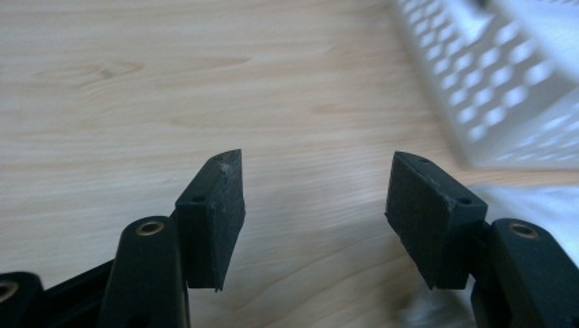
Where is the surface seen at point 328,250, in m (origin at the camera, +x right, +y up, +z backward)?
(0.020, -0.044, -0.150)

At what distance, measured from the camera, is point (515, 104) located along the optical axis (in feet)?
0.518

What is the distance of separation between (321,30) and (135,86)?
0.149 m

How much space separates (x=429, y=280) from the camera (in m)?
0.082

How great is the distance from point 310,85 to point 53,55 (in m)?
0.172

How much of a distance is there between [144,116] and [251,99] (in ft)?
0.220

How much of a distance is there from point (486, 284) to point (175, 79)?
7.72 inches

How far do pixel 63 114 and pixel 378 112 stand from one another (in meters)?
0.197

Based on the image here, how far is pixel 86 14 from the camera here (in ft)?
0.717

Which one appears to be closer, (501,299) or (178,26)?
(501,299)

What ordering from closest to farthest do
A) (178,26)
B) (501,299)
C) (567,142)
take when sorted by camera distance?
(501,299) → (567,142) → (178,26)

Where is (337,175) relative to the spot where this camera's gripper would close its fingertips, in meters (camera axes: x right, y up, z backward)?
(0.019, 0.001, -0.061)

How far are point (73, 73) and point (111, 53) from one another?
0.090ft

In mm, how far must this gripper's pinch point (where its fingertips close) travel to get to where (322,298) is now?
61

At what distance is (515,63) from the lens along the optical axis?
6.19 inches

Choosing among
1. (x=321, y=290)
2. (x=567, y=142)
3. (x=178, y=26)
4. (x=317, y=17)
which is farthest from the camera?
(x=317, y=17)

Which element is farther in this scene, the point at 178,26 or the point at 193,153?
the point at 178,26

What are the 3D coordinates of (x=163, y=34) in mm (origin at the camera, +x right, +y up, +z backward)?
(-94, 96, -218)

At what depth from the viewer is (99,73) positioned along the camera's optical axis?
19.1cm

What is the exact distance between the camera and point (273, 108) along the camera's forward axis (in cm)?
19.5

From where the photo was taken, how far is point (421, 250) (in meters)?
0.085

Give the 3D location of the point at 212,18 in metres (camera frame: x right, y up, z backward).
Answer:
(-0.062, 0.117, -0.236)

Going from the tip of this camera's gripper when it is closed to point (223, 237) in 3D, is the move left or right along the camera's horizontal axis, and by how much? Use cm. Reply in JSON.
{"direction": "left", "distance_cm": 2.8}

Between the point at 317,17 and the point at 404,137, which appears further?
the point at 317,17

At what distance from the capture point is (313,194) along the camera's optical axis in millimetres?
166

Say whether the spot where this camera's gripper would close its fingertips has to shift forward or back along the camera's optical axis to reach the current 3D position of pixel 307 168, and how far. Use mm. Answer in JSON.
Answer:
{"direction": "forward", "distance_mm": 61}

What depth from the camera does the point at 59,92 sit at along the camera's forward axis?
0.587 ft
